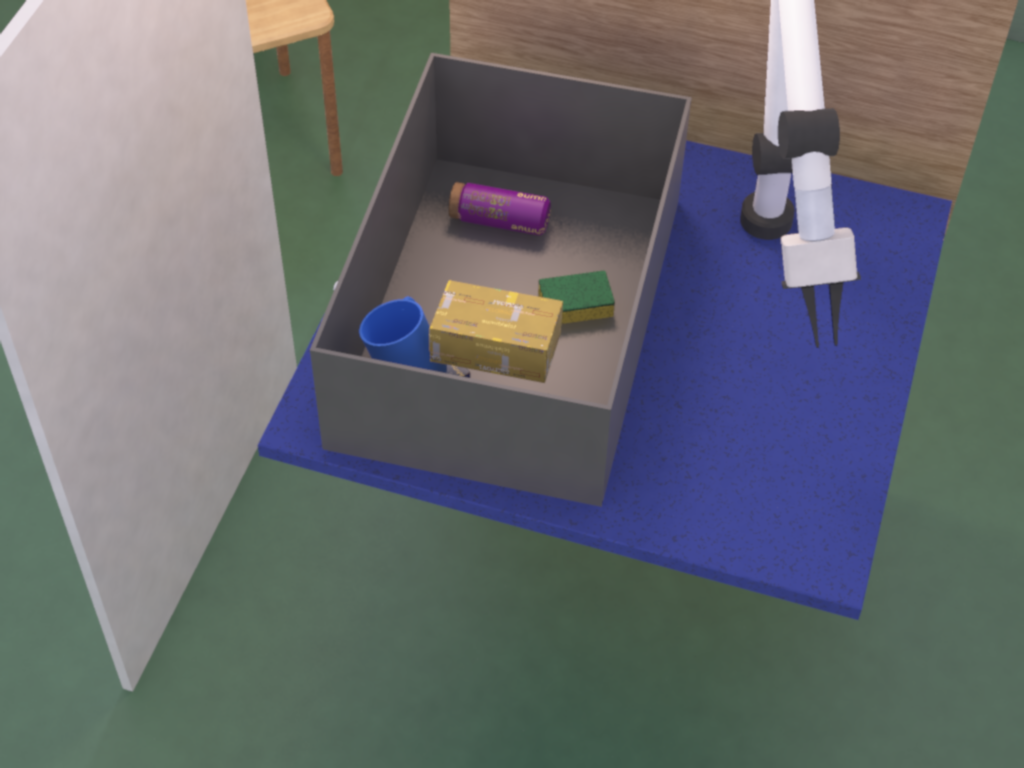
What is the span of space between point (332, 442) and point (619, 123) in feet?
2.19

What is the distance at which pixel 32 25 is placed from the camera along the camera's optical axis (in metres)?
2.20

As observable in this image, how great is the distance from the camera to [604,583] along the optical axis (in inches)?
130.96

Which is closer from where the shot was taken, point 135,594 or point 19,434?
point 135,594

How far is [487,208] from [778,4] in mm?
531

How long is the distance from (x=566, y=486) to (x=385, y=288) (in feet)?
1.49

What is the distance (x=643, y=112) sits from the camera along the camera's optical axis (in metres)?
2.56

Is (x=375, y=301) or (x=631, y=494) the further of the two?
(x=375, y=301)

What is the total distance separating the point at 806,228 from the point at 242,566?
1.53 m

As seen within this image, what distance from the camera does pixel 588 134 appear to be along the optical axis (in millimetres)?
2618

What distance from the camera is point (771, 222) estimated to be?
2.62 metres

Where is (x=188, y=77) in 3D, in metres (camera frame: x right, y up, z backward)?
(-0.517, 0.490, -2.716)

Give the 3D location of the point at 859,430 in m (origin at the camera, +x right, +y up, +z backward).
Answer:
(0.494, -0.066, -2.417)

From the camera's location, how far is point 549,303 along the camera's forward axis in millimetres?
2294

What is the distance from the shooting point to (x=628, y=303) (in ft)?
8.38

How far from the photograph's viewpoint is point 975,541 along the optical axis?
11.146 feet

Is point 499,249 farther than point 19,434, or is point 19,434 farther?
point 19,434

